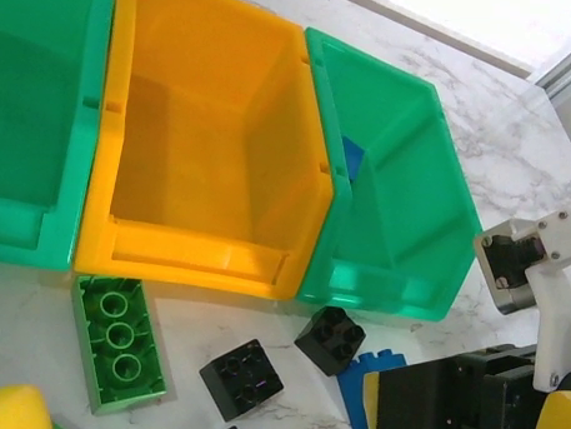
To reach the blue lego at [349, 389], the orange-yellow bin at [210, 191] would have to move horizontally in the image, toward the right.
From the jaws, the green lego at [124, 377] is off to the left as seen in the photo.
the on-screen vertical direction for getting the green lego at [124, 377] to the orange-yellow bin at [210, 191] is up
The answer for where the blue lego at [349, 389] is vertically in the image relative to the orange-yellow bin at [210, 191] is down.
